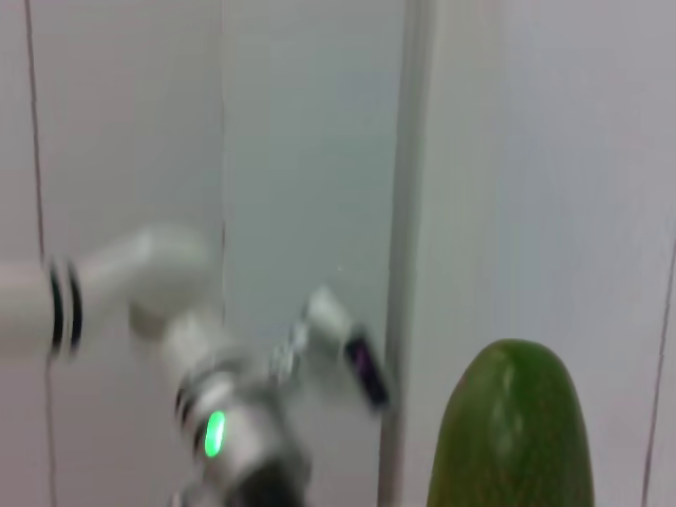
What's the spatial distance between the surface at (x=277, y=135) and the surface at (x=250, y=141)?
Best guess: 6 cm.
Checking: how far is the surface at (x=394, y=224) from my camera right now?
The camera is 144 cm from the surface at (x=394, y=224).
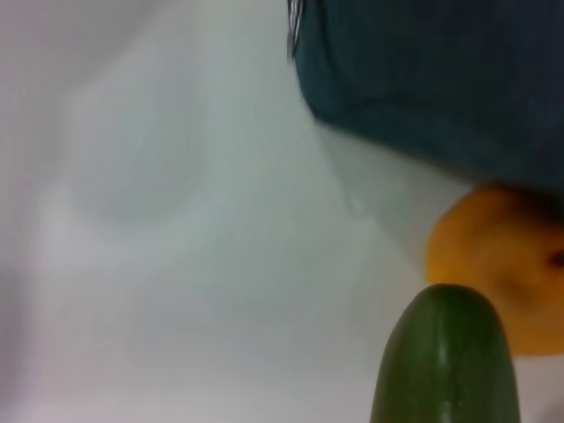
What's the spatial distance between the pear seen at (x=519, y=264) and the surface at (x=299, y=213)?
Best guess: 9 cm.
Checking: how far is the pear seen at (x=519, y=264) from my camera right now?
The camera is 21 cm from the pear seen at (x=519, y=264).
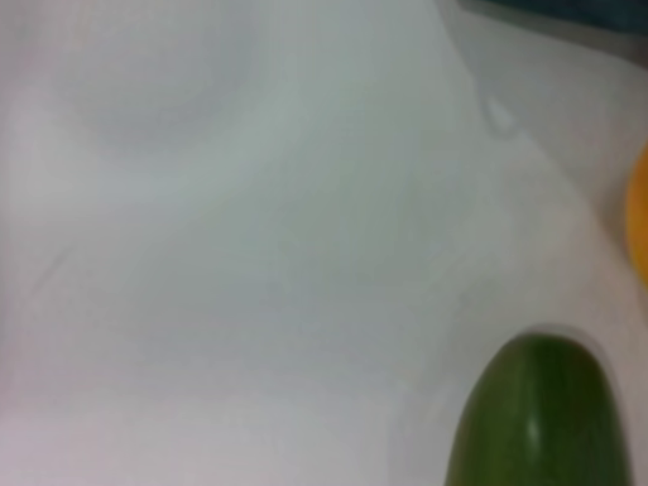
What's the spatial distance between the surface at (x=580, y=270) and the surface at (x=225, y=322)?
Best guess: 10 cm.
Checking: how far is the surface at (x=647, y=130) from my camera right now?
The camera is 21 cm from the surface at (x=647, y=130).
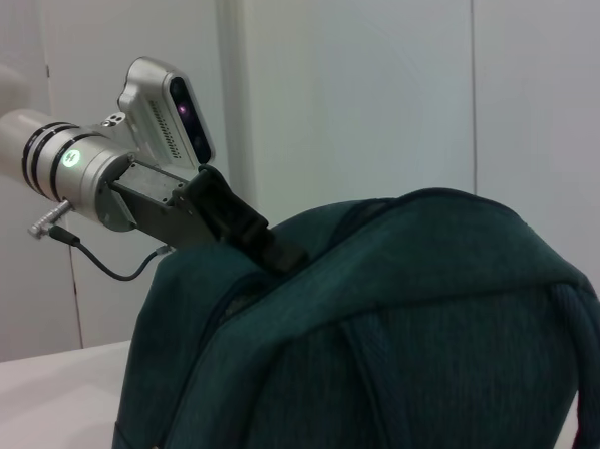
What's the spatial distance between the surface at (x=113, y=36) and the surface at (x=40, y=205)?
Best guess: 42 cm.
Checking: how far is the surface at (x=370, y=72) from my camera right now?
The camera is 79 cm from the surface at (x=370, y=72).
